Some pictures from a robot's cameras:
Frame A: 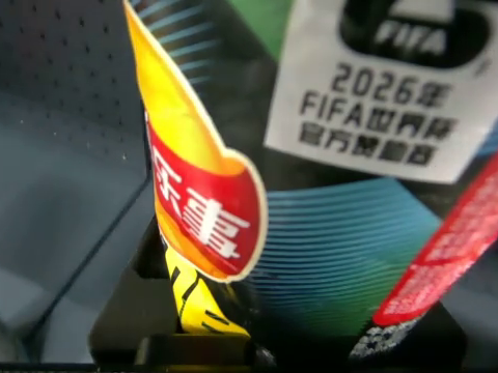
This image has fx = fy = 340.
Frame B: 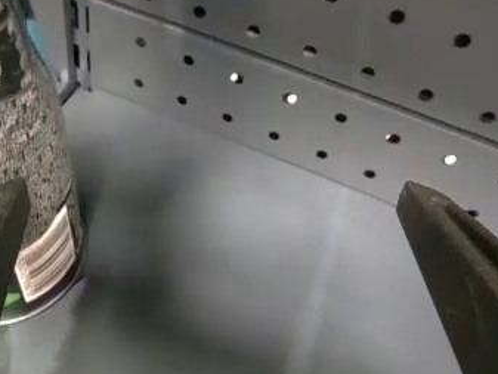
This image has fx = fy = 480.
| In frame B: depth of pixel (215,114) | 242mm |
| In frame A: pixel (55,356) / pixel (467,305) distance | 373mm |
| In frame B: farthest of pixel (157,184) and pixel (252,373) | pixel (157,184) |
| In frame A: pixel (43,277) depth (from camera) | 304mm |
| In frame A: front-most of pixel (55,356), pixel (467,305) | pixel (55,356) |
